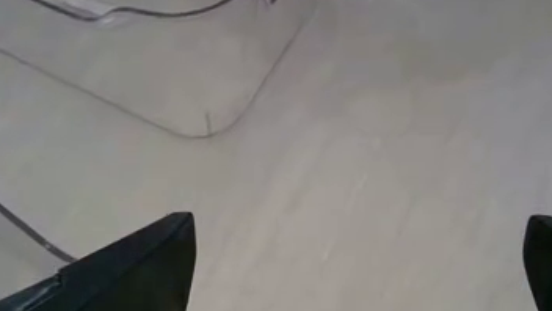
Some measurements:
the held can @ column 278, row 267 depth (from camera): can't see any held can
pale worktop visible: true
